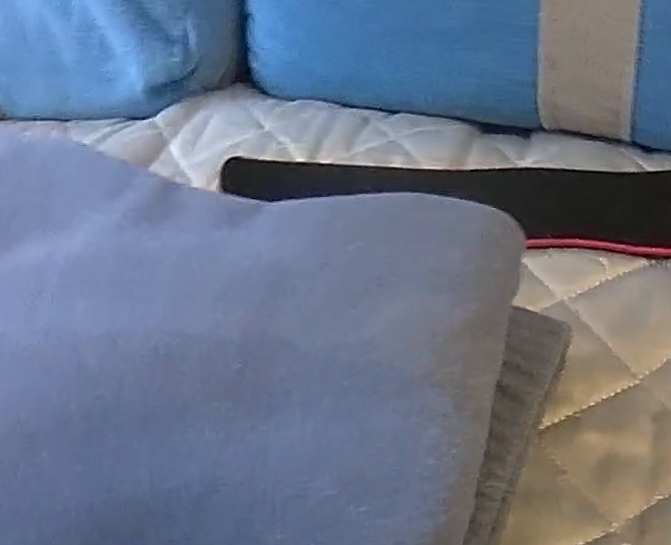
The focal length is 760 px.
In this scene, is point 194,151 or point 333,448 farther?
point 194,151

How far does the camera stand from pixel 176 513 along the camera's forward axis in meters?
0.157

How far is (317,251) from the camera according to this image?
0.215 meters

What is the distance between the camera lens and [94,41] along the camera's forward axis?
0.404 meters

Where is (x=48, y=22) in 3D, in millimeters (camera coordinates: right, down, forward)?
(-172, -150, 407)

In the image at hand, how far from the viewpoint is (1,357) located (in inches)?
8.39

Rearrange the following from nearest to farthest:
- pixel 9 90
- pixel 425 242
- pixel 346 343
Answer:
pixel 346 343 → pixel 425 242 → pixel 9 90

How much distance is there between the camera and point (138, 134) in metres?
0.393

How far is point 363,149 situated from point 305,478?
0.223 m

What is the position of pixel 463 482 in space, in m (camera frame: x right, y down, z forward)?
(0.025, 0.042, 0.144)

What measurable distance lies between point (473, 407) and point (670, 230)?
157mm

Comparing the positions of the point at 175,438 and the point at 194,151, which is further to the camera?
the point at 194,151

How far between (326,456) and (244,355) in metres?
0.048

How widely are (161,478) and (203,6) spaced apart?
303 millimetres

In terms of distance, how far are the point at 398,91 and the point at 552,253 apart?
12.8 cm

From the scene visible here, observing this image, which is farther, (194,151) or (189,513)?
(194,151)

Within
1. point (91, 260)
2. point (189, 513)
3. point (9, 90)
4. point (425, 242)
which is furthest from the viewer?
point (9, 90)

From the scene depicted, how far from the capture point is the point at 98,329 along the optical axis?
8.40 inches

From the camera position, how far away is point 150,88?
1.340ft

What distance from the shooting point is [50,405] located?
0.185m

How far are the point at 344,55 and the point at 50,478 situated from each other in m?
0.265

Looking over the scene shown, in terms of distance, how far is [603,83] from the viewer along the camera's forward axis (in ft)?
1.039

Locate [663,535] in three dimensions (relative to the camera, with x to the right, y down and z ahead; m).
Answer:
(0.090, 0.072, 0.184)
